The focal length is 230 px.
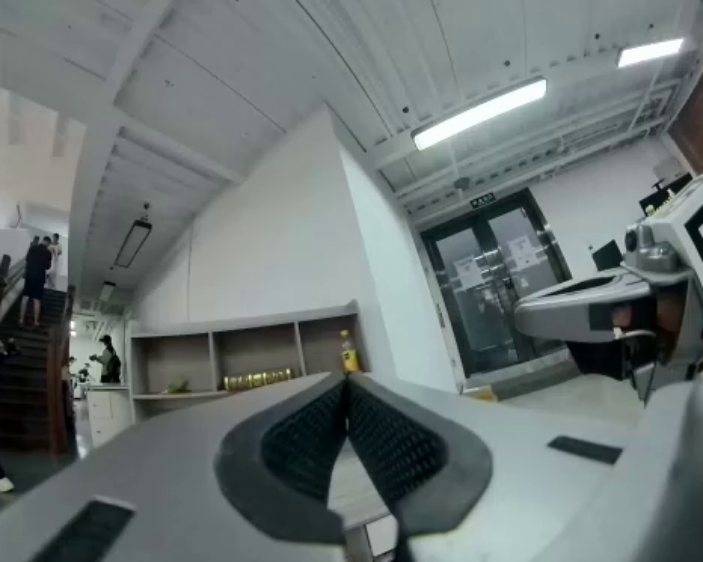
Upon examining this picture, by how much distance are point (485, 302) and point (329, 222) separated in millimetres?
2947

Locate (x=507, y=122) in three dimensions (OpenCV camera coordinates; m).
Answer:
(1.767, -1.717, 1.912)

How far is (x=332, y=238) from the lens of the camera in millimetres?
1199

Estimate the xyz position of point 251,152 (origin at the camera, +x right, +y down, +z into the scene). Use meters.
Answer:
(-0.887, -1.133, 1.722)

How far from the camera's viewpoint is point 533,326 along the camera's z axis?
152 millimetres

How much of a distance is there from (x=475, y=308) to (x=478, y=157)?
2.113 metres

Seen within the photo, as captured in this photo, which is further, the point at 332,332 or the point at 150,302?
the point at 150,302

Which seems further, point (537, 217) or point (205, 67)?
point (537, 217)

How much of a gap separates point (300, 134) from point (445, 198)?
2512mm

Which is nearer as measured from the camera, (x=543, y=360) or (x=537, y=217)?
(x=543, y=360)

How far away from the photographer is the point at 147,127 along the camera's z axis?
3.284 feet

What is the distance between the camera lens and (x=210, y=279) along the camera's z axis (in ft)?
5.820

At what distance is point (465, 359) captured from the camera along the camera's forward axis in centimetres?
316.9

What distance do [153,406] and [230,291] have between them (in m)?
1.054

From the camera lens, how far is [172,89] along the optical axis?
0.972 meters

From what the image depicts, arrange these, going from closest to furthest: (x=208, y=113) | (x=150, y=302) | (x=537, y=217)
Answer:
(x=208, y=113), (x=150, y=302), (x=537, y=217)

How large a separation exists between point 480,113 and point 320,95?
1222 millimetres

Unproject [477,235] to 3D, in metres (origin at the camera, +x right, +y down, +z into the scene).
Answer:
(2.010, -0.694, 3.336)

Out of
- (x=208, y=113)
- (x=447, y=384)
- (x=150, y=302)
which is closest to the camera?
(x=208, y=113)

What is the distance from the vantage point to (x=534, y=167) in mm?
2667

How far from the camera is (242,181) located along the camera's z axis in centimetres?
179.5

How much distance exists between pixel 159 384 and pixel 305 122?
6.265ft

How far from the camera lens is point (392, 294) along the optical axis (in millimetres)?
1228
